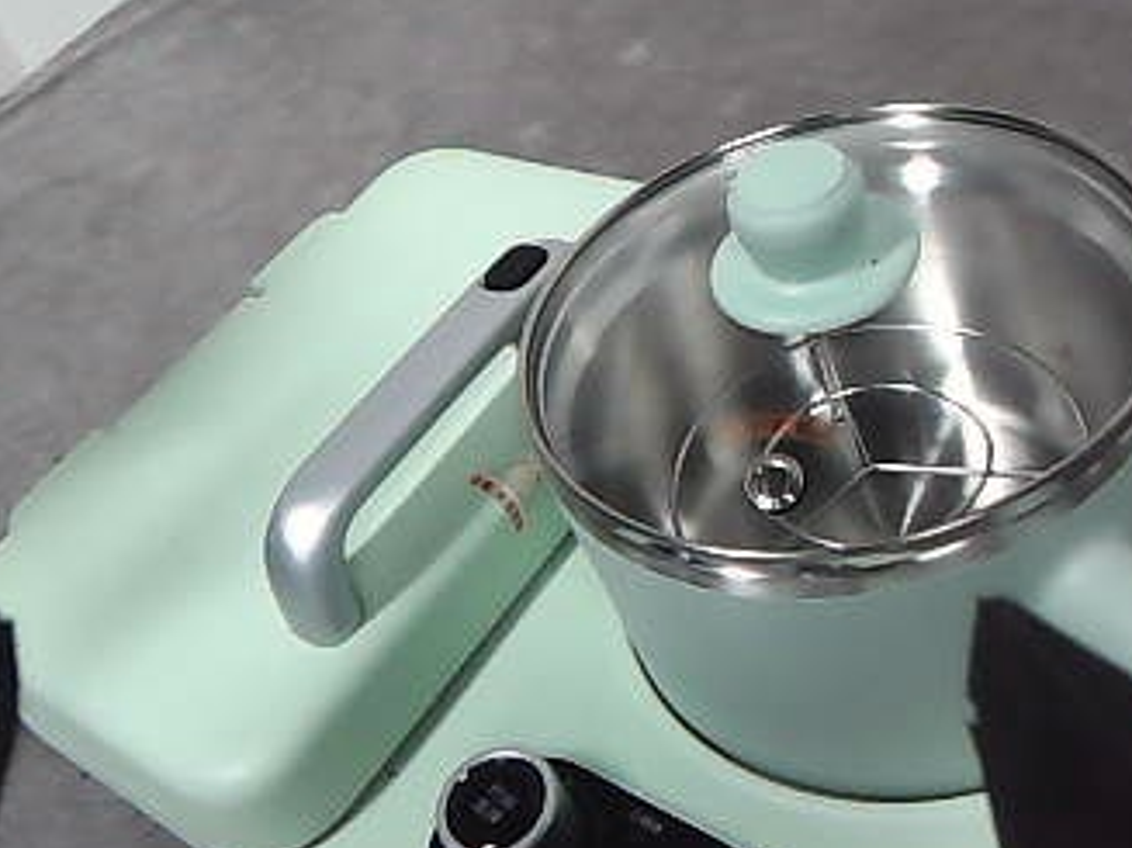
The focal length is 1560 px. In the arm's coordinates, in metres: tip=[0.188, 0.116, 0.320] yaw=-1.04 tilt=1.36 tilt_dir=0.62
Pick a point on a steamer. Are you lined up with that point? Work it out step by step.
Steamer: at (853, 396)
Where the gripper would land if lowered straight down: below the image
Offset right in the image ≈ 0.030 m
Offset up in the image ≈ 0.221 m
Image right, in the arm's axes = (cos(yaw), sin(yaw)) = (cos(-1.04), sin(-1.04)) = (0.506, -0.862)
Image up, in the arm's axes = (-sin(yaw), cos(yaw)) = (0.862, 0.506)
Move = offset right * image right + offset up * image up = 0.030 * (0.506, -0.862) + 0.221 * (0.862, 0.506) = (0.206, 0.086) m
Goal = tip + move = (0.188, 0.116) + (0.206, 0.086) = (0.394, 0.202) m
Length of the move = sqrt(0.206^2 + 0.086^2) = 0.223 m
Lined up (within 0.02 m)? 0.223 >= 0.02, so no
